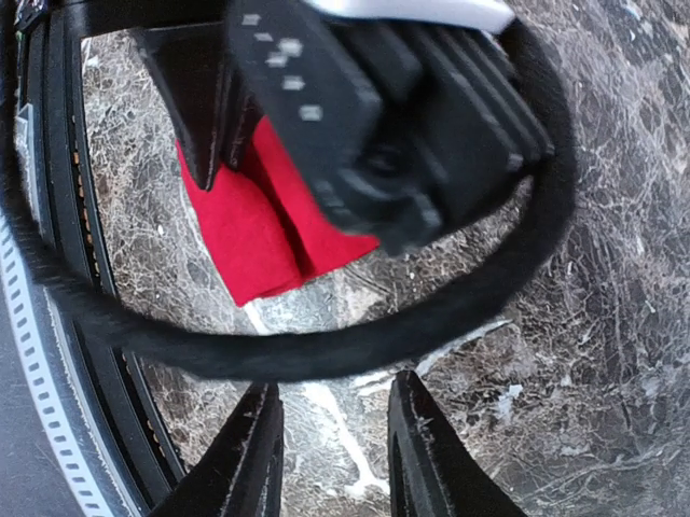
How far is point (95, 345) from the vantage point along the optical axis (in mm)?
185

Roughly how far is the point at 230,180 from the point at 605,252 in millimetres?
163

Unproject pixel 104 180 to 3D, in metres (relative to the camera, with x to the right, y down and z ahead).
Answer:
(-0.135, -0.047, 0.186)

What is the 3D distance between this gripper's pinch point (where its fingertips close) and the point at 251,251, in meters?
0.074

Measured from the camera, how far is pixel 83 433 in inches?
7.24

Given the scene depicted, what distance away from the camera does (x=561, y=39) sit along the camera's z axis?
136mm

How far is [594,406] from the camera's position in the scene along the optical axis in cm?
13.2

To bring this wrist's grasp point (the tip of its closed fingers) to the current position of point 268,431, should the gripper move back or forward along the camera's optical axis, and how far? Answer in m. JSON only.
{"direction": "back", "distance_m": 0.017}

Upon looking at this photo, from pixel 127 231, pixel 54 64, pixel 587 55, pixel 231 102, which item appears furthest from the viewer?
pixel 54 64

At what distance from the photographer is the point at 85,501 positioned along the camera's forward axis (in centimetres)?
18.7

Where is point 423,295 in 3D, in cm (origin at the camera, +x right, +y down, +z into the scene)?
(3.7, 1.5, 15.0)

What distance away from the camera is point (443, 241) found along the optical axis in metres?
0.148

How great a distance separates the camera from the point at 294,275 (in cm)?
14.0

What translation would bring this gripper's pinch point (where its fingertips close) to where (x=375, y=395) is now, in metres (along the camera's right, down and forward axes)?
(0.017, 0.029, 0.072)

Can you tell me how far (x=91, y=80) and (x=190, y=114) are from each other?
0.563 ft

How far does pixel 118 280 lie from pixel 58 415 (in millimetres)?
118

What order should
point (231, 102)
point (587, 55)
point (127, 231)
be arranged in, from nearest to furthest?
point (231, 102) < point (587, 55) < point (127, 231)

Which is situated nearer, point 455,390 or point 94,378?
point 455,390

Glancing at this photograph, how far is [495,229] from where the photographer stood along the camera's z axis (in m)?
0.144

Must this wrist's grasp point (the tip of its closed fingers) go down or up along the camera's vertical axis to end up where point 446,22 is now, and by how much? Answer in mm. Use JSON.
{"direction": "up", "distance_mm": 56}

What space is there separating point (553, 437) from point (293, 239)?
0.488 feet

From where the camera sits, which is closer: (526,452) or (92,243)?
(526,452)

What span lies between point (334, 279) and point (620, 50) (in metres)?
0.190

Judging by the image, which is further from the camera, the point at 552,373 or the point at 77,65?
the point at 77,65

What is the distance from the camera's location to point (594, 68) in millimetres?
133

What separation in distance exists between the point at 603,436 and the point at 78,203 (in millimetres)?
320

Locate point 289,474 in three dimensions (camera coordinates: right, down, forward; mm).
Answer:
(-22, 106, 160)
